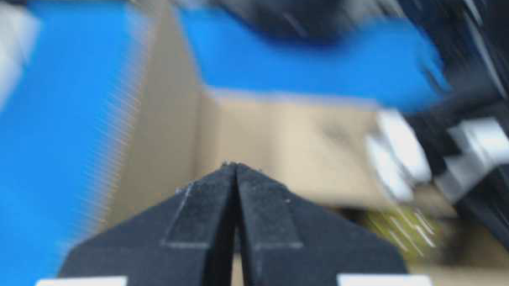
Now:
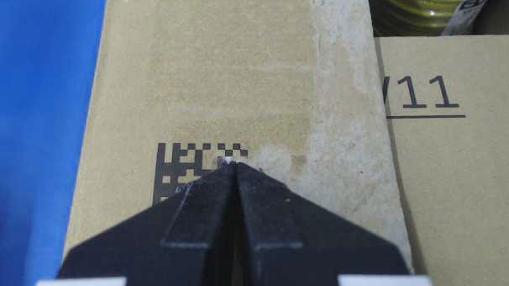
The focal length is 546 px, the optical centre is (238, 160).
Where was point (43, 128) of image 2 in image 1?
out of view
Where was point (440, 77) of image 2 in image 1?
out of view
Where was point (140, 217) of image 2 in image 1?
on the gripper
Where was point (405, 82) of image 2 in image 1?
out of view
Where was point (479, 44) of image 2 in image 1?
[440, 281]
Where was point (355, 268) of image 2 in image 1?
on the gripper
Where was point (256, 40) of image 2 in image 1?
hidden
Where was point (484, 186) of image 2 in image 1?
out of view
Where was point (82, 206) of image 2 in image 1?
out of view
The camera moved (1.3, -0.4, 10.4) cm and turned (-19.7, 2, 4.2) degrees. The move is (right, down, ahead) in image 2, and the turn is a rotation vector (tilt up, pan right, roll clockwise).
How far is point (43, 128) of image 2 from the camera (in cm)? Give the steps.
In image 1: out of view, so can't triangulate
Estimated depth ≈ 27.4 cm
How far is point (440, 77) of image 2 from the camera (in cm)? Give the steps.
In image 1: out of view, so can't triangulate
Estimated depth ≈ 18.2 cm
